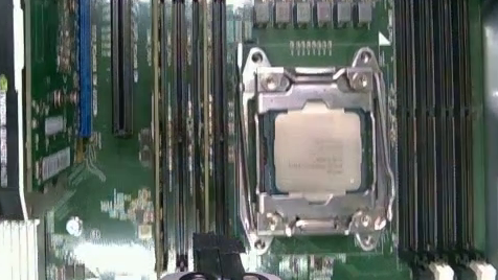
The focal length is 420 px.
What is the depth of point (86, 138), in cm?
20.8
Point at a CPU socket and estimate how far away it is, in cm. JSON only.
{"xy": [315, 176], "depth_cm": 20.3}
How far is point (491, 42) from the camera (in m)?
0.212
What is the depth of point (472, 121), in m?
0.212
